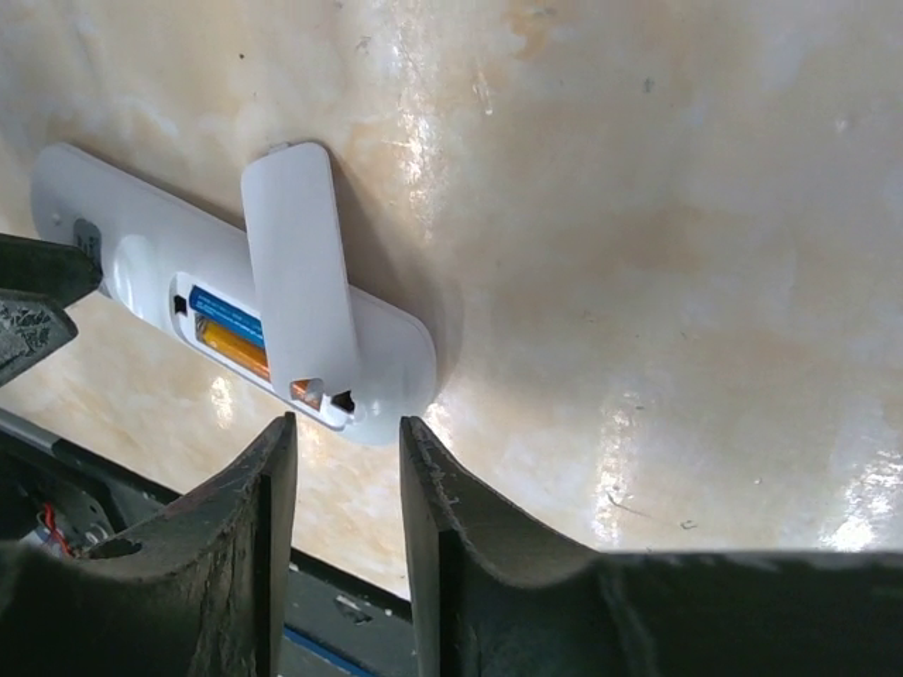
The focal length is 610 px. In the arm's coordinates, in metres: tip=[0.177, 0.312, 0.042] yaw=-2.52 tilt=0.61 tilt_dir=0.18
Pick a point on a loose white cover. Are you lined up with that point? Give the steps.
Loose white cover: pixel (299, 275)
Where the gripper would land if lowered straight down: (359, 414)
Offset right in the image ≈ -0.021 m
Offset up in the image ≈ 0.031 m
Image right, in the arm's axes = (cos(yaw), sin(yaw)) = (cos(-2.52), sin(-2.52)) = (-0.813, -0.582)
Image up, in the arm's axes = (-sin(yaw), cos(yaw)) = (0.582, -0.813)
Move = offset right × image right + offset up × image up = -0.021 × (-0.813, -0.582) + 0.031 × (0.582, -0.813) = (0.035, -0.013) m
Goal = tip + move = (0.177, 0.312) + (0.035, -0.013) = (0.212, 0.299) m
Length of the move = √(0.035² + (-0.013)²) = 0.037 m
Lined up (within 0.02 m)? 0.037 ≥ 0.02, so no
